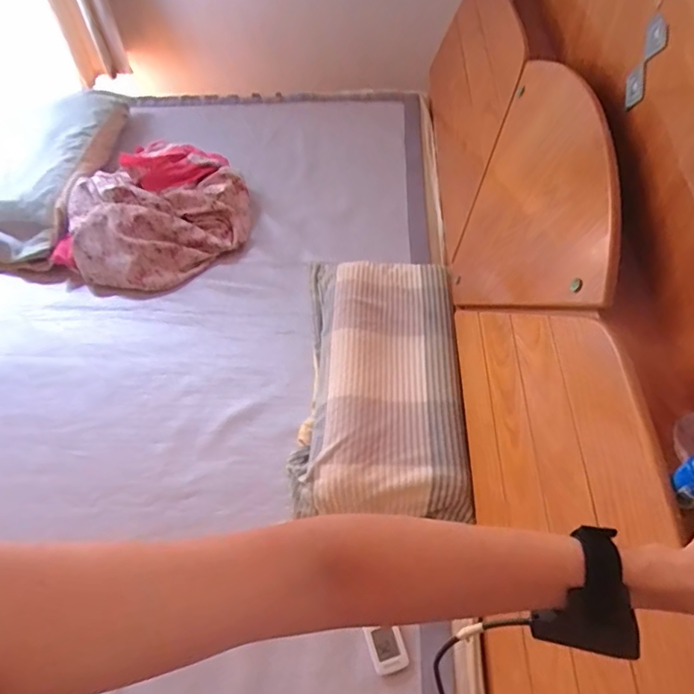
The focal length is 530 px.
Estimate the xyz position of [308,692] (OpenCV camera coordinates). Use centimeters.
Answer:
(-5.8, 51.8, 78.8)

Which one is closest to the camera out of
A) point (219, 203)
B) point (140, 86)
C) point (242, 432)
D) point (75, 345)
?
point (242, 432)

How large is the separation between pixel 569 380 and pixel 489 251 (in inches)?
15.35

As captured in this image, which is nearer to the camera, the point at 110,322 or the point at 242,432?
the point at 242,432

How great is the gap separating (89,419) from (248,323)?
15.30 inches

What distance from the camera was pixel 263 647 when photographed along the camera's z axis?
2.660 feet

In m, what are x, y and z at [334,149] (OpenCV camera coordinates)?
(-0.041, -0.662, 1.765)

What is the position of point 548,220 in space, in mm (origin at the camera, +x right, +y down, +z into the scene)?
(333, -208, 867)

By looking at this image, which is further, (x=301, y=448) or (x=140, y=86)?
(x=140, y=86)

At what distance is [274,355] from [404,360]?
296mm

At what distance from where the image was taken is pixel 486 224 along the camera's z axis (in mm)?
1070

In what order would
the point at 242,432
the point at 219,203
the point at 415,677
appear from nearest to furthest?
the point at 415,677 → the point at 242,432 → the point at 219,203

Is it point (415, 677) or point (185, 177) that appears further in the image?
point (185, 177)

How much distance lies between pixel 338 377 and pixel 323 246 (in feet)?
1.542

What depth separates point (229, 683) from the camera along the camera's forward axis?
792 mm

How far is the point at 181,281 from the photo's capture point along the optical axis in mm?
1300

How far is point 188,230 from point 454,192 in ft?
2.224

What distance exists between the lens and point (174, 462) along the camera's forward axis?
1.010m

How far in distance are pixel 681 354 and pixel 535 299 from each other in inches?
9.55

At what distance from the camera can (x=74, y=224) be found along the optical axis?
1.357 metres

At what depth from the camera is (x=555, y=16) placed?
1167 millimetres

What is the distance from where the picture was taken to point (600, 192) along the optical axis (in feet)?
2.450

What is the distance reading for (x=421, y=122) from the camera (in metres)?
1.679
